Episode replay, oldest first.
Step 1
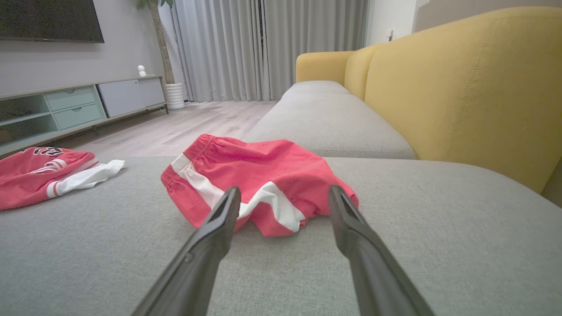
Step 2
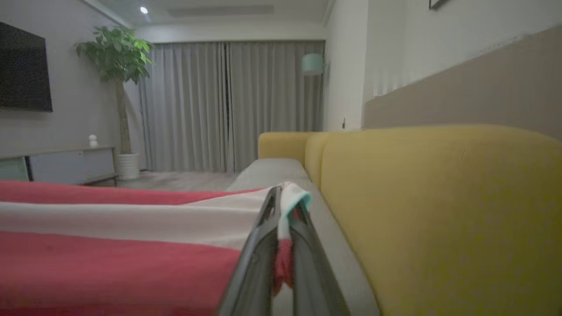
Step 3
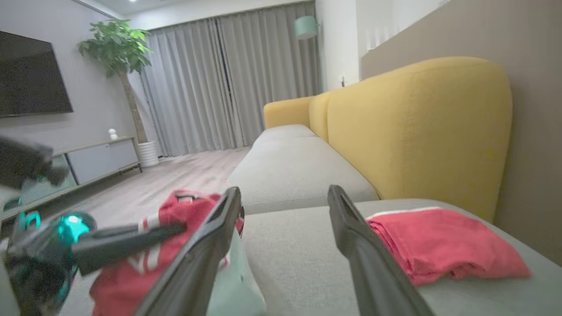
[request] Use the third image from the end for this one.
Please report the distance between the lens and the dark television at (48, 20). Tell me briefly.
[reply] About 1.71 metres.
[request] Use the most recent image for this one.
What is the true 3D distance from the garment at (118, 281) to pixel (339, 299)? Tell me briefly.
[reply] The distance is about 0.23 metres.
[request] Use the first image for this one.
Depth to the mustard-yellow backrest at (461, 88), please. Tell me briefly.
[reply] Roughly 0.49 metres from the viewpoint.
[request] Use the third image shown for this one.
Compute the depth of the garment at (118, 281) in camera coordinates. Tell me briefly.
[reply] Depth: 0.18 metres.
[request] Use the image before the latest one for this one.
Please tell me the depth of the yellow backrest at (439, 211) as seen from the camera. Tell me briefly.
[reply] That's 0.35 metres.
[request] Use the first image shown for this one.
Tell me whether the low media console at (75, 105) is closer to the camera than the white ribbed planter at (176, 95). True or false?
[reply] True
